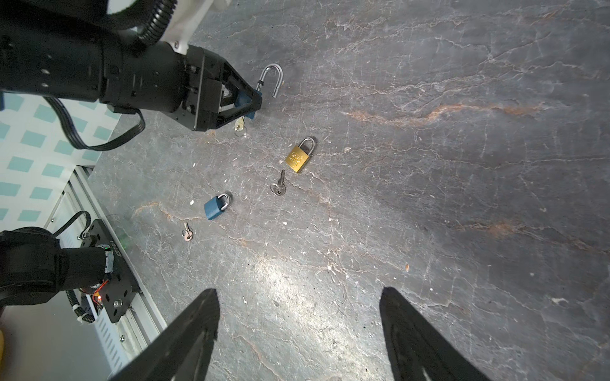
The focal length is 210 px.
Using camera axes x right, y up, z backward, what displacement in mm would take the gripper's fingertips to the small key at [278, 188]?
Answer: -27, 43, -183
